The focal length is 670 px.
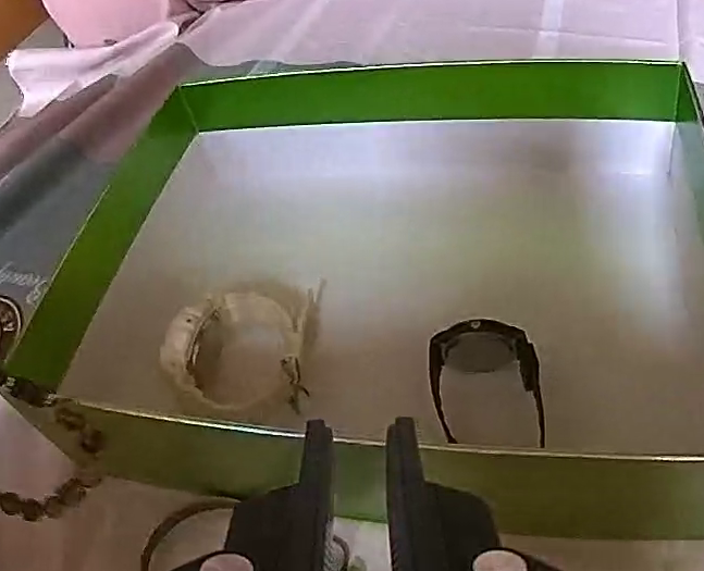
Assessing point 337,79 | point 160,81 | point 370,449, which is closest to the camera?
point 370,449

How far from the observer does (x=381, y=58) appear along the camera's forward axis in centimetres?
47.3

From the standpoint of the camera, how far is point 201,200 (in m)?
0.39

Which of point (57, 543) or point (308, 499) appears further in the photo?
point (57, 543)

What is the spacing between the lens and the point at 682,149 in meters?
0.29

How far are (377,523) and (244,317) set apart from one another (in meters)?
0.12

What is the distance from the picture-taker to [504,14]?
0.48 metres

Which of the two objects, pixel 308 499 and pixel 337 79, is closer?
pixel 308 499

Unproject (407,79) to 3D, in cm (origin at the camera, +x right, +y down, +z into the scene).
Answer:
(2.8, -10.3, 32.6)

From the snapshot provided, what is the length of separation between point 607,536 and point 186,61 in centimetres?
46.0

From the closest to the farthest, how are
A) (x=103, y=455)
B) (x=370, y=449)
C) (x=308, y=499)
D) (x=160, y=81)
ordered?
(x=308, y=499) → (x=370, y=449) → (x=103, y=455) → (x=160, y=81)

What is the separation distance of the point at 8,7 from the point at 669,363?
2.210 feet

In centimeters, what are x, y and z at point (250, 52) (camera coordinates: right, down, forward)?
(-8.3, -18.9, 52.0)

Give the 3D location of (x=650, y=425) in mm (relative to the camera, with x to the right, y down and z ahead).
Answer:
(118, 56, 245)

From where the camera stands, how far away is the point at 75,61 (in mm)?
515

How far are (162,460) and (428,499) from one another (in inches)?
6.95

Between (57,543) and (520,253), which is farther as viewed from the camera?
(520,253)

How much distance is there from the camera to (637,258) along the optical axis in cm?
30.1

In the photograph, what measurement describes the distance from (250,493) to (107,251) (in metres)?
0.14

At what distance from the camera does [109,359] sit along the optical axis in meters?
0.31

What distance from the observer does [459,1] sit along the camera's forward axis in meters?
0.51

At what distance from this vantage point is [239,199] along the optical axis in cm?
39.3

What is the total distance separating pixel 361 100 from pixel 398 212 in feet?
0.21
